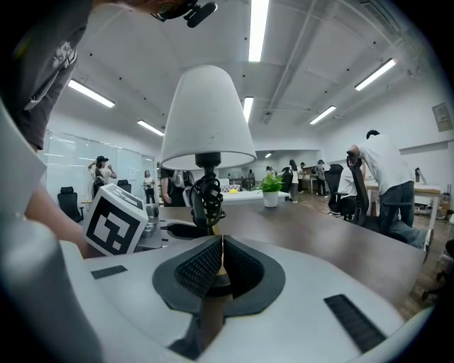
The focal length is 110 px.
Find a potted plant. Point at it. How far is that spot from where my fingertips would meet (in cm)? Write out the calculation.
Where the fingertips would meet: at (220, 231), depth ≈ 10.7 cm
Potted plant: at (272, 184), depth ≈ 63.6 cm
Ahead = object depth − fingertip depth = 63.6 − 10.7 = 52.9 cm
Right of the fingertips ≈ 28.7 cm
Down from the fingertips ≈ -3.1 cm
Distance = √(ahead² + right² + down²) = √(52.9² + 28.7² + (-3.1)²) = 60.3 cm
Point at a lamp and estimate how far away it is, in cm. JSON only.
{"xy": [207, 135], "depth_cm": 10.9}
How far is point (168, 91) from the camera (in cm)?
212.7
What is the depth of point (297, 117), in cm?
326.1
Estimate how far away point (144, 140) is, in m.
3.517
